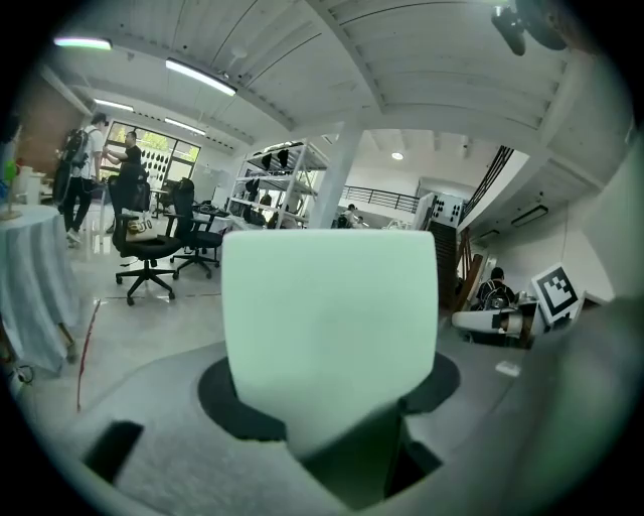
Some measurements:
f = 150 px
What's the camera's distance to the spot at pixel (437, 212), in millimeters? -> 7245 millimeters
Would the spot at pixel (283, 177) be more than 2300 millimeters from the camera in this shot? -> no
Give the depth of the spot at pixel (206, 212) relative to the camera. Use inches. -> 73.0 inches
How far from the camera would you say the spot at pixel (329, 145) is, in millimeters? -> 6444 millimeters
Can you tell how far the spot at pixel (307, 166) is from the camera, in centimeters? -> 228.9 centimeters
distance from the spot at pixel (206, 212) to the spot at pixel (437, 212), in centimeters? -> 976.4 centimeters
